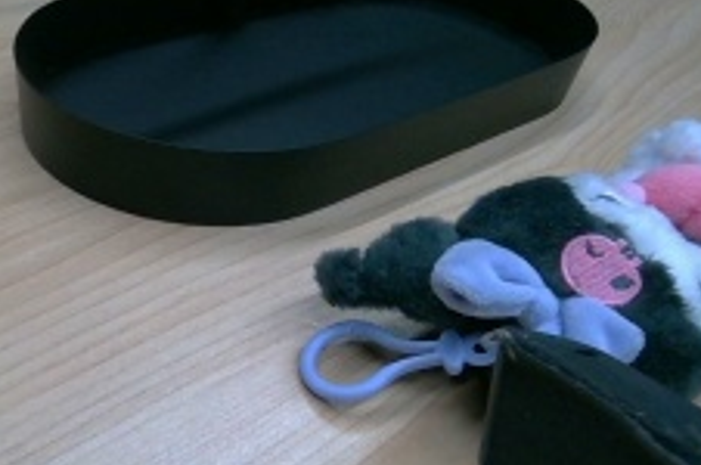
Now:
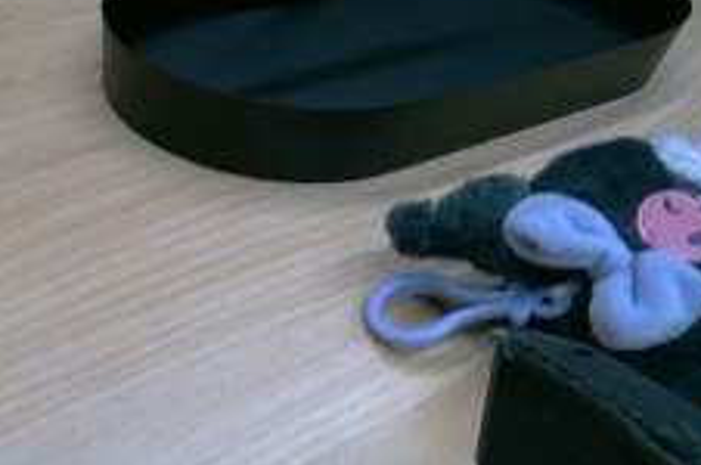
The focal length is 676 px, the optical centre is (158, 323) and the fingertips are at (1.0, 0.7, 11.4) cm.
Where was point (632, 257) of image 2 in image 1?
[559, 305]
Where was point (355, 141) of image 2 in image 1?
[280, 181]
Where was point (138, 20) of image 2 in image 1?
[56, 58]
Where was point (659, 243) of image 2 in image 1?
[583, 289]
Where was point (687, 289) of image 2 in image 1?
[613, 336]
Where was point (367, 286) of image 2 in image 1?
[301, 336]
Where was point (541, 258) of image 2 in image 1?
[470, 310]
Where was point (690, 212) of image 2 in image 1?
[611, 255]
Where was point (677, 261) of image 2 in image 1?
[602, 308]
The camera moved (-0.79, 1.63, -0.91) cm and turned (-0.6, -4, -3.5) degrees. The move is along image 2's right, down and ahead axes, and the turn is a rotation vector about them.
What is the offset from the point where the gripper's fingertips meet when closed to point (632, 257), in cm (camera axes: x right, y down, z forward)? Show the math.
Match in image 1: (559, 305)
Lens distortion: small
With the camera's turn undone = (559, 305) rotated by (0.6, 4, 3.5) degrees = (626, 324)
Disparity in y = 324 - 257 = 67 px
Pixels from centre = 324 - 323 = 1 px
Depth = (focal length * move down - pixels from centre * move ahead) / disparity = (676 * 1.63 - 1 * (-0.91)) / 67 = (1101.88 - (-0.91)) / 67 = 1102.79 / 67 = 16.5 cm
Right of the camera = (x - centre x) * depth / focal length = (632 - 158) * 16.5 / 676 = 11.6 cm
Down from the camera = (y - centre y) * depth / focal length = (257 - 323) * 16.5 / 676 = -1.6 cm
Offset = (right, down, depth) - fingertips = (11.6, -1.6, 16.5) - (1.0, 0.7, 11.4) = (10.6, -2.3, 5.1) cm
If I closed now, would that point be between the fingertips? no
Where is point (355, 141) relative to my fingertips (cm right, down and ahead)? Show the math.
Match in image 1: (280, 181)
Lens distortion: small
With the camera's turn undone = (280, 181) rotated by (0.6, 4, 3.5) degrees = (339, 181)
Disparity in y = 181 - 141 = 40 px
Pixels from centre = 181 - 323 = -142 px
Depth = (focal length * move down - pixels from centre * move ahead) / disparity = (676 * 1.63 - (-142) * (-0.91)) / 40 = (1101.88 - 129.22) / 40 = 972.66 / 40 = 24.3 cm
Right of the camera = (x - centre x) * depth / focal length = (355 - 158) * 24.3 / 676 = 7.1 cm
Down from the camera = (y - centre y) * depth / focal length = (141 - 323) * 24.3 / 676 = -6.5 cm
Offset = (right, down, depth) - fingertips = (7.1, -6.5, 24.3) - (1.0, 0.7, 11.4) = (6.1, -7.2, 12.9) cm
If I closed now, would that point be between the fingertips? no
